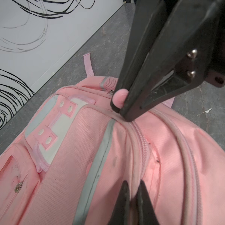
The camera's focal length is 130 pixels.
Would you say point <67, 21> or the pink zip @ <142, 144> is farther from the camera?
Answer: point <67, 21>
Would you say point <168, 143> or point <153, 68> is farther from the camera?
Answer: point <168, 143>
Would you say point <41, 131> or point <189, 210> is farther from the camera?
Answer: point <41, 131>
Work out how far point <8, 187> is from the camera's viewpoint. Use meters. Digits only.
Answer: 0.261
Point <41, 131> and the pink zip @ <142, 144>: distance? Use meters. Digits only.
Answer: 0.231
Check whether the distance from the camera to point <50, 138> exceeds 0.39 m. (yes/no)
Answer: no
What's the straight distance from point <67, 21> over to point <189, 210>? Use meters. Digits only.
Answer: 0.641
